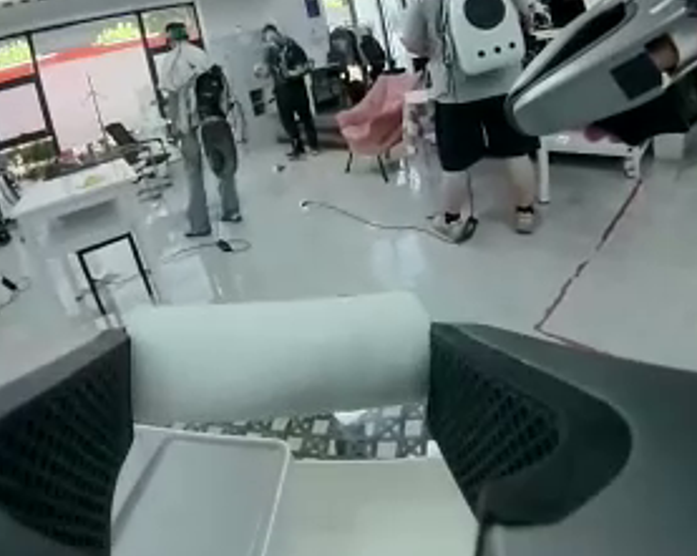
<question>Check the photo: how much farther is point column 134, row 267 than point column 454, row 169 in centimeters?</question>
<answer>About 51 cm</answer>
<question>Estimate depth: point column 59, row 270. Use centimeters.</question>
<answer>About 252 cm</answer>
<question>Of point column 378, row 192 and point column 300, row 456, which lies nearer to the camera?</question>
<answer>Point column 300, row 456</answer>
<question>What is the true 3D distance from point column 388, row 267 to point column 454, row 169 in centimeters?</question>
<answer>About 64 cm</answer>
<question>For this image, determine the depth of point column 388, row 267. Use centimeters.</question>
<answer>About 211 cm</answer>
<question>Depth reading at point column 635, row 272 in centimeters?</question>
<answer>About 159 cm</answer>
